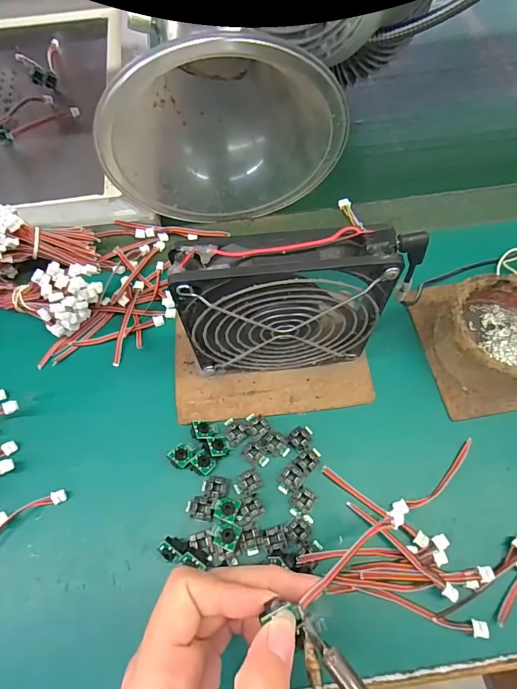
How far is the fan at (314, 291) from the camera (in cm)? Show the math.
Edges: (168, 276), (424, 257)
Physical span ≈ 16.3 cm
Span in the image = √((424 − 168)² + (276 − 257)²) = 257 px
Focal length ≈ 400 px
Distance = focal length × physical span ÷ span in the image = 400 × 16.3 ÷ 257 = 25.4 cm
